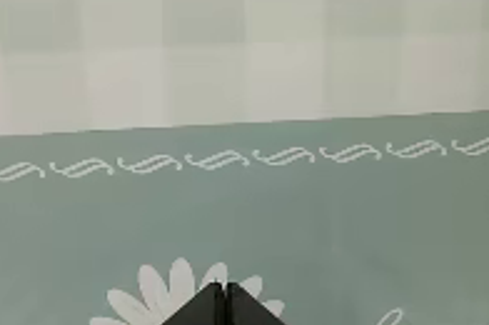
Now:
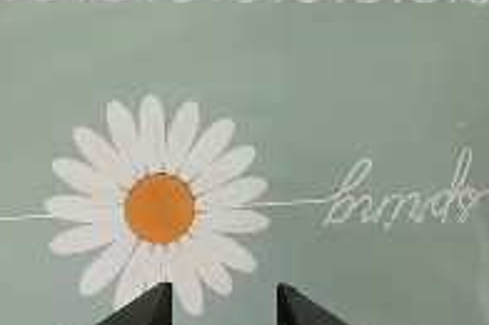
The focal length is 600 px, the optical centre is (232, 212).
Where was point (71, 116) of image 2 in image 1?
[104, 279]
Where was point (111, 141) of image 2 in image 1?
[142, 300]
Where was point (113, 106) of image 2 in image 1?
[144, 269]
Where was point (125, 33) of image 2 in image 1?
[155, 202]
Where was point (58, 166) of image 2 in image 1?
[94, 323]
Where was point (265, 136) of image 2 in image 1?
[294, 290]
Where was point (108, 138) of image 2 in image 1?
[140, 298]
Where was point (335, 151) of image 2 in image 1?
[365, 302]
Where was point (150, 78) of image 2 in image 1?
[180, 242]
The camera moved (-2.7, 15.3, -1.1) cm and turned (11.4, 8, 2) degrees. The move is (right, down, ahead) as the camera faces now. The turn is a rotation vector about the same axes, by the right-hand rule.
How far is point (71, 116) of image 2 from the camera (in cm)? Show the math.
In image 1: (104, 279)
Lens distortion: small
With the camera's turn undone = (104, 279) rotated by (-11.4, -8, -2) degrees = (10, 417)
Shift in y = 417 - 116 = 301 px
Pixels from centre = 417 - 212 = 205 px
Depth = (focal length · move down - pixels from centre · move ahead) / shift = (600 · 15.3 - 205 · (-1.1)) / 301 = (9180 - (-225.5)) / 301 = 9405.5 / 301 = 31.2 cm
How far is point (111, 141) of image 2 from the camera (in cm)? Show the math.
In image 1: (142, 300)
Lens distortion: small
With the camera's turn undone = (142, 300) rotated by (-11.4, -8, -2) degrees = (52, 438)
Shift in y = 438 - 141 = 297 px
Pixels from centre = 438 - 212 = 226 px
Depth = (focal length · move down - pixels from centre · move ahead) / shift = (600 · 15.3 - 226 · (-1.1)) / 297 = (9180 - (-248.6)) / 297 = 9428.6 / 297 = 31.7 cm
